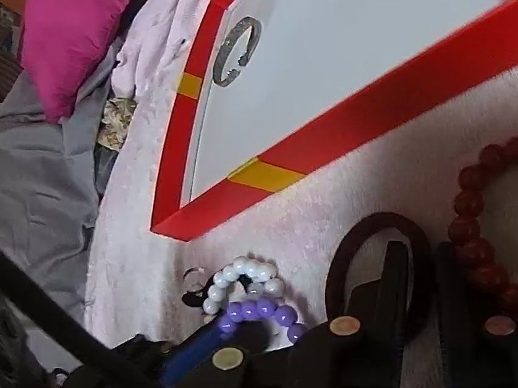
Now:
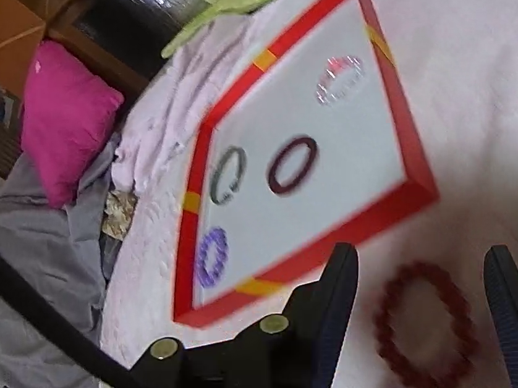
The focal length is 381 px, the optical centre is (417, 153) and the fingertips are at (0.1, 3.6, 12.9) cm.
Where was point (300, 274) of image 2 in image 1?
[329, 157]
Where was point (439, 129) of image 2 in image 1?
out of view
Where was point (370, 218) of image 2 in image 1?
[449, 62]
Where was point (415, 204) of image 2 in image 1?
[514, 52]
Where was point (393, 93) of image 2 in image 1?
out of view
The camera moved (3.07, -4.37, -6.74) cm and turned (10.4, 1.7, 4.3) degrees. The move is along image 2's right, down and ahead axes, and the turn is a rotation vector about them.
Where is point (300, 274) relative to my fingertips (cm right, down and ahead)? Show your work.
In image 1: (329, 157)
Lens distortion: too large to triangulate
Estimated depth ~ 22.8 cm
Right of the camera ~ -7.5 cm
Down from the camera ~ 7.8 cm
From the fingertips = (right, down, depth) - fingertips = (-7.5, 7.8, 22.8) - (0.1, 3.6, 12.9) = (-7.6, 4.2, 9.9) cm
Is that point where the fingertips would close? no
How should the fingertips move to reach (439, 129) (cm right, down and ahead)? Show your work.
In image 1: out of view, so can't triangulate
Estimated depth ~ 23.2 cm
Right of the camera = (x - centre x) * depth / focal length = (439 - 417) * 23.2 / 381 = 1.3 cm
Down from the camera = (y - centre y) * depth / focal length = (129 - 153) * 23.2 / 381 = -1.5 cm
From the fingertips = (right, down, depth) - fingertips = (1.3, -1.5, 23.2) - (0.1, 3.6, 12.9) = (1.2, -5.1, 10.3) cm
Is that point where the fingertips would close? no
